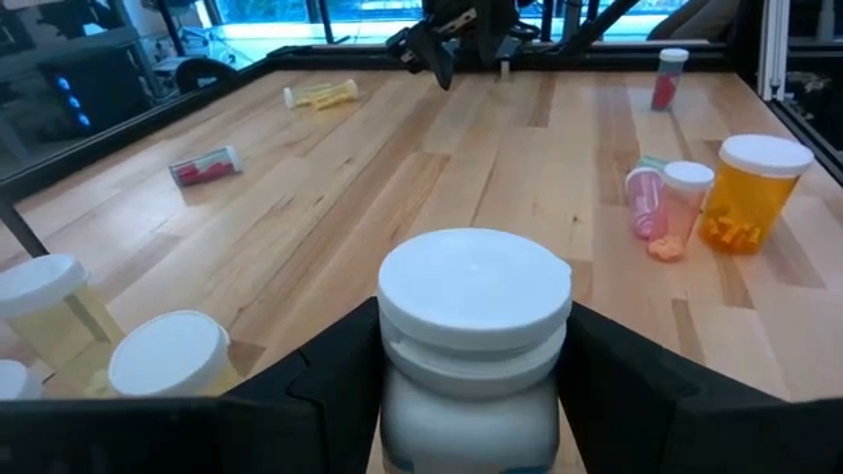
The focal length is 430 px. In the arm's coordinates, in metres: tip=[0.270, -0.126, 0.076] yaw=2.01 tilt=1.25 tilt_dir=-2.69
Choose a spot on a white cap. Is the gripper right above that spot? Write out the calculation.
White cap: pixel (476, 328)
Spot straight below the gripper: (465, 315)
Offset right in the picture ≈ -0.001 m
Offset up in the picture ≈ -0.025 m
Picture right, in the arm's axes = (cos(yaw), sin(yaw)) = (cos(2.01), sin(2.01)) = (-0.425, 0.905)
Picture up, in the arm's axes = (-sin(yaw), cos(yaw)) = (-0.905, -0.425)
Move = offset right · picture right + offset up · picture up = -0.001 · (-0.425, 0.905) + (-0.025) · (-0.905, -0.425) = (0.023, 0.010) m
Target = tip + move = (0.270, -0.126) + (0.023, 0.010) = (0.293, -0.116) m
Length of the move = √(0.023² + 0.010²) = 0.025 m
Lined up (within 0.02 m)? 0.025 ≥ 0.02, so no
